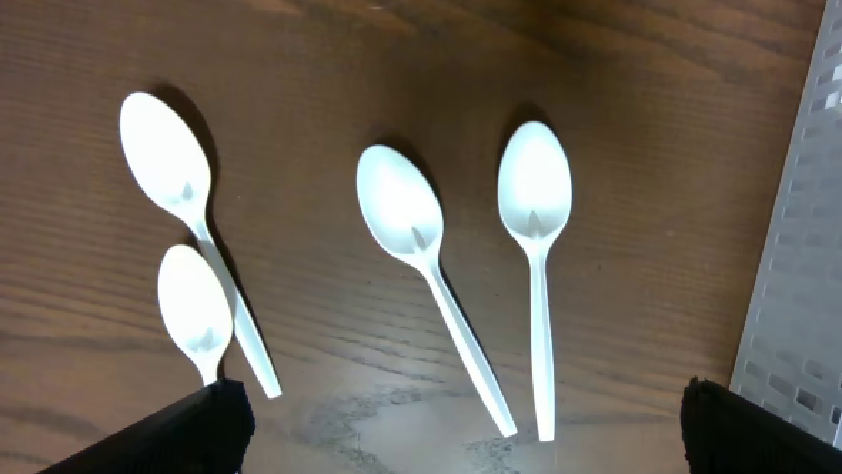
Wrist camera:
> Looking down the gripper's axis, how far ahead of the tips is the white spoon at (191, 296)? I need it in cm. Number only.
13
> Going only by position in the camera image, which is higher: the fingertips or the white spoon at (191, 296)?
the white spoon at (191, 296)
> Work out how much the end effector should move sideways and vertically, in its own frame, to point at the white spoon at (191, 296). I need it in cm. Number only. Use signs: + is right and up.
(-14, -6)
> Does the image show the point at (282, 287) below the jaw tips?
no
